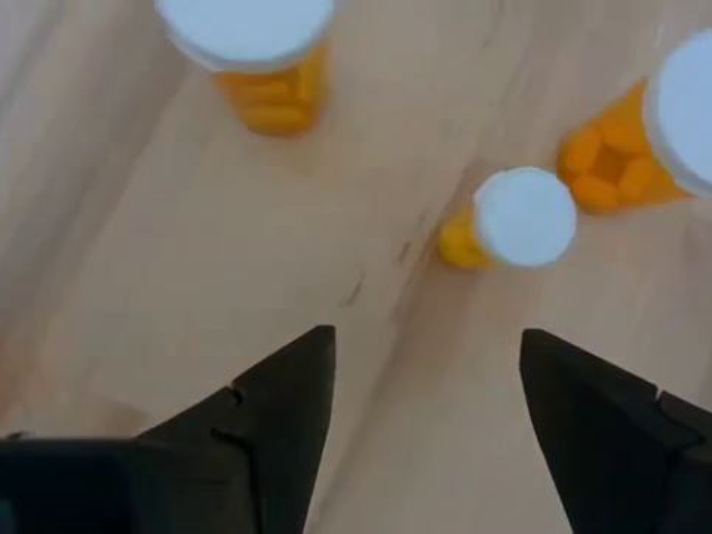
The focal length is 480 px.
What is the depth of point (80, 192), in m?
0.17
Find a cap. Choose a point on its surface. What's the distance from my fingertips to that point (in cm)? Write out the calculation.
Where the fingertips would meet: pixel (438, 355), depth ≈ 11.0 cm
Cap: pixel (248, 27), depth ≈ 11.5 cm
Ahead = object depth - fingertip depth = 11.5 - 11.0 = 0.5 cm
Right of the fingertips ≈ -4.5 cm
Down from the fingertips ≈ -7.8 cm
Total distance = sqrt(ahead^2 + right^2 + down^2) = sqrt(0.5^2 + (-4.5)^2 + (-7.8)^2) = 9.0 cm
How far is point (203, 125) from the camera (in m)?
0.18
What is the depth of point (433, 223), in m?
0.19
